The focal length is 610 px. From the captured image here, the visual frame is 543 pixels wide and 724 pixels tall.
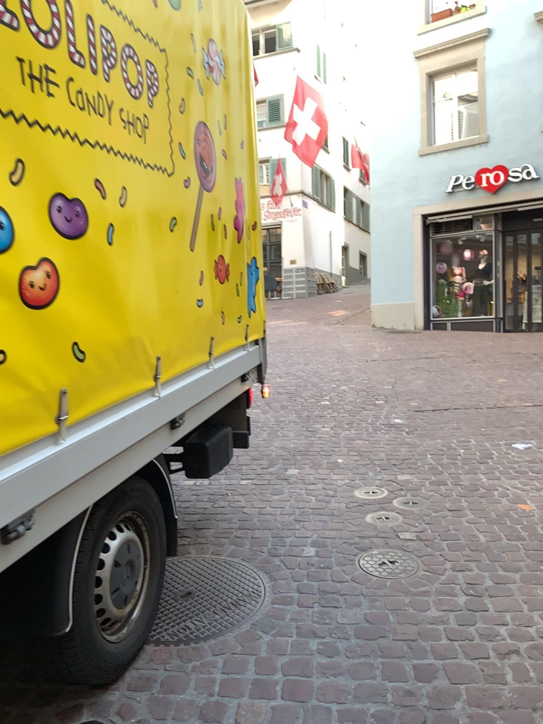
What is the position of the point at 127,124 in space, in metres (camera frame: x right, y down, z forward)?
(-0.46, -0.74, 1.90)

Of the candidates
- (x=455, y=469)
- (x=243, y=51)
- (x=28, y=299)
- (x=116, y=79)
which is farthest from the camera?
(x=455, y=469)

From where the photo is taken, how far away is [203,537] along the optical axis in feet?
10.4

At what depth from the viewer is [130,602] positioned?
2.16m

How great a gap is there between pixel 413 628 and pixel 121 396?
1.40m

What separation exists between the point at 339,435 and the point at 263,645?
2796mm

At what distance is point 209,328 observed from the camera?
9.02ft

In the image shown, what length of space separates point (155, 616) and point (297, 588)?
0.61 metres

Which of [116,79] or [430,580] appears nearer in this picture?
[116,79]

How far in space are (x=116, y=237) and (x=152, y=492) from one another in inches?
40.8

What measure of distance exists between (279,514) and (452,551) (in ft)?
3.20

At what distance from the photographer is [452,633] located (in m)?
2.23

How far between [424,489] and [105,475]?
94.6 inches

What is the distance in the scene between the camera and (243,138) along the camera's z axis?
301cm

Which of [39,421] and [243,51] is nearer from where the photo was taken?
[39,421]

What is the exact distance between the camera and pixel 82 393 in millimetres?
1676

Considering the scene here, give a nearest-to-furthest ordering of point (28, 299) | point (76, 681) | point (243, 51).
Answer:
point (28, 299), point (76, 681), point (243, 51)

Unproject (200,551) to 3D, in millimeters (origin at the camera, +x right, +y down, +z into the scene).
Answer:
(-356, 951, 3002)

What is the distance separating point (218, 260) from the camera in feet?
9.23

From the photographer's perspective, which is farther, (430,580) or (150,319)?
(430,580)

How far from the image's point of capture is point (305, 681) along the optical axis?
2016 millimetres

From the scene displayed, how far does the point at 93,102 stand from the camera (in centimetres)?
170

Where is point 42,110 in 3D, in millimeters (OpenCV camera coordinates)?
(-563, -610, 1479)
